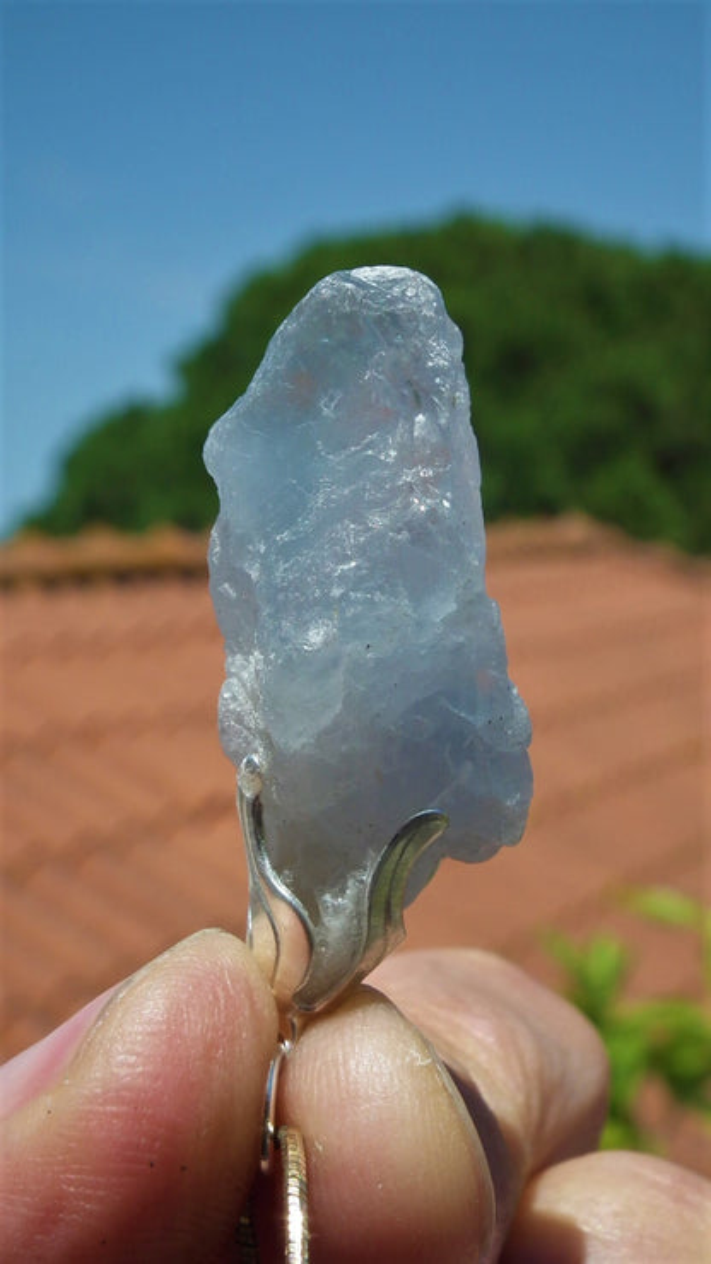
To fit around the celestite pendant seen at (359, 631), the fingers should spread 20 mm.
The longest side of the celestite pendant seen at (359, 631) is approximately 51 mm.
The estimated depth of the celestite pendant seen at (359, 631) from the camera is 128 mm.
